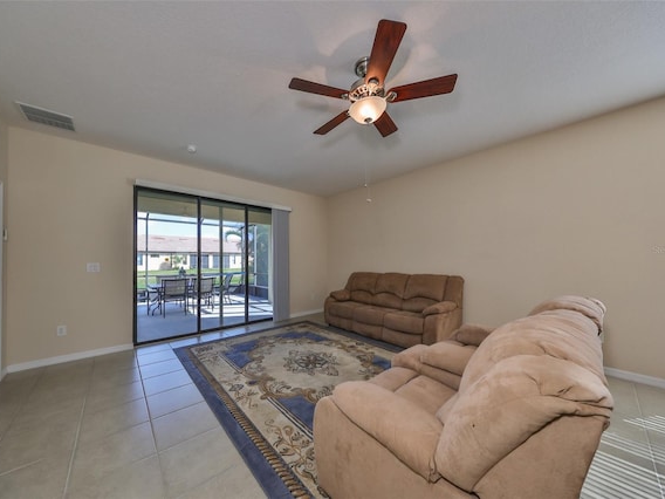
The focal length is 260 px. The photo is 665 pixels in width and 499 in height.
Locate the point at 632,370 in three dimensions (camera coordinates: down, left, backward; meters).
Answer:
(1.20, -2.96, -2.75)

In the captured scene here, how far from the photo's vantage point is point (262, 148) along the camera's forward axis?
342cm

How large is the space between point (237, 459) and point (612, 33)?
12.2 ft

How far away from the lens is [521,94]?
2.47m

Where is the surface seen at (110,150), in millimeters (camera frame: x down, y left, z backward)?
(-1337, 3017, -3349)

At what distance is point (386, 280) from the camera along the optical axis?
181 inches

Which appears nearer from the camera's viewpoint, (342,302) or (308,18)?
(308,18)

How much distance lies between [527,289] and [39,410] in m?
5.07

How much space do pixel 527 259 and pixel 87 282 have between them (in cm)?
559

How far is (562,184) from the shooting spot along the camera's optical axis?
124 inches

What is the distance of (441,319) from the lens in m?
3.52

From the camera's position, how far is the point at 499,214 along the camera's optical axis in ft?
11.9

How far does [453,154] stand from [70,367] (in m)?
5.53

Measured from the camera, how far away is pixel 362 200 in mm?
5377

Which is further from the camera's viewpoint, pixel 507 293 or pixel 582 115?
pixel 507 293

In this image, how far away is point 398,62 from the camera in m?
2.00

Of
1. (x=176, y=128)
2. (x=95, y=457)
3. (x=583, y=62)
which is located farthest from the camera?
(x=176, y=128)

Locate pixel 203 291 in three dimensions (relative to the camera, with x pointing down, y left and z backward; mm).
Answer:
(819, 2575, -4978)

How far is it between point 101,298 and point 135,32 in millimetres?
3160

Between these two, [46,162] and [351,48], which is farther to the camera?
[46,162]

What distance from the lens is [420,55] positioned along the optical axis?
1.94m

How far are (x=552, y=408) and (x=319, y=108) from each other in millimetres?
2711

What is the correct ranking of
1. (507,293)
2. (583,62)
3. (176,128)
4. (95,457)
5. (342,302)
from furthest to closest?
(342,302) → (507,293) → (176,128) → (583,62) → (95,457)
